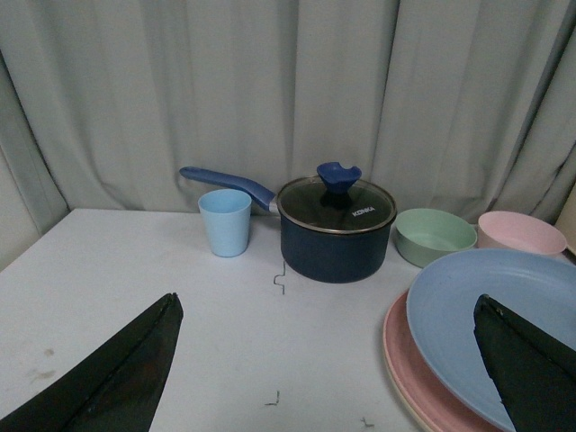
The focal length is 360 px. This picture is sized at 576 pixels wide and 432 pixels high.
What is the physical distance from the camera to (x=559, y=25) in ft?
1.47

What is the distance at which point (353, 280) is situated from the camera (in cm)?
50.1

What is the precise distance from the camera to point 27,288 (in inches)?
19.08

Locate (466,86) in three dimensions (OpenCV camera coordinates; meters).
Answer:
(0.254, -0.191, 0.506)

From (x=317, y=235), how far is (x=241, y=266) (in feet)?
0.45

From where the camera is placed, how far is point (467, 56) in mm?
470

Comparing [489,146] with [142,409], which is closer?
[142,409]

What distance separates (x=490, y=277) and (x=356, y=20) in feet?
1.21

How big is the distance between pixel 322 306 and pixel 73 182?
0.48 metres

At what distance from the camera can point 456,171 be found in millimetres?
583

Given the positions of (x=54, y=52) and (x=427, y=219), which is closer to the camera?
(x=54, y=52)

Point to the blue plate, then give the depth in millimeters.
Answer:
(450, 310), 434 millimeters

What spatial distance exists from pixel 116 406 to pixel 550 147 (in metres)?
0.65

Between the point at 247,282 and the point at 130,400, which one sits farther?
the point at 247,282

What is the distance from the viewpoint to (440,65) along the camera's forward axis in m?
0.47

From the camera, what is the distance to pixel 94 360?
0.237ft

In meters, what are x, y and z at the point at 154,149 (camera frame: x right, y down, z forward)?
(-0.211, -0.113, 0.567)

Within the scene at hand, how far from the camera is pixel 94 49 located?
494 mm
